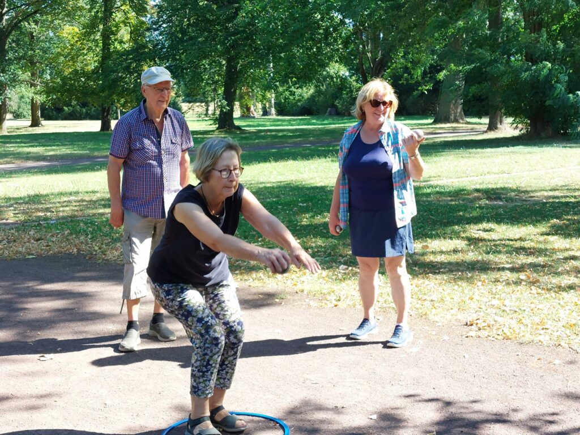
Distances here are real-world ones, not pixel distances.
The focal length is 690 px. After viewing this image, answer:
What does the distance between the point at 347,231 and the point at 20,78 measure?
37.7 metres

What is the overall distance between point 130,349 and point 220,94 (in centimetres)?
3327

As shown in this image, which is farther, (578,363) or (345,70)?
(345,70)

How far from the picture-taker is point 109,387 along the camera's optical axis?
4531 mm

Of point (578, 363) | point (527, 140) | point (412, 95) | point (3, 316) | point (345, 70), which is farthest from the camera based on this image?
point (412, 95)

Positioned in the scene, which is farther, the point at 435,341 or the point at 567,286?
the point at 567,286

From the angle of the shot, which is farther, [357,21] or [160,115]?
[357,21]

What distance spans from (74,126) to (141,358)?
5258cm

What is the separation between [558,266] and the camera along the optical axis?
299 inches

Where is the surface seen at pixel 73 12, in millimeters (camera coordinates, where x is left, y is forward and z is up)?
(12713, 40656, 12048)

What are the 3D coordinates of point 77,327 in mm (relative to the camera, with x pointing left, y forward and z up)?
(1820, 5930, -943)

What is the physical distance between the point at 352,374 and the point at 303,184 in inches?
404

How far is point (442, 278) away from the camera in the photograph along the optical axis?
723cm

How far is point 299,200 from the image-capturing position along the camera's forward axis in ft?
41.2

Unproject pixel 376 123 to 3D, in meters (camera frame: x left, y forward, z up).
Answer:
(-0.64, 5.11, 0.69)

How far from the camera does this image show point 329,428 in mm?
3879

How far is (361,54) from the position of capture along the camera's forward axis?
3362 centimetres

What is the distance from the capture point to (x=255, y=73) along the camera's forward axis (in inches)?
1537

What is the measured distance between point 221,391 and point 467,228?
6.63 metres

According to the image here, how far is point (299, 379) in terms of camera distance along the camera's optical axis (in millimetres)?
4680

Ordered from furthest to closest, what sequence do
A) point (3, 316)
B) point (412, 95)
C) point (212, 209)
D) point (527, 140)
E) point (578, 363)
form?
point (412, 95), point (527, 140), point (3, 316), point (578, 363), point (212, 209)

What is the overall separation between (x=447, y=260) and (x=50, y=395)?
4969 mm

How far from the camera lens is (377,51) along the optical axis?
106 feet
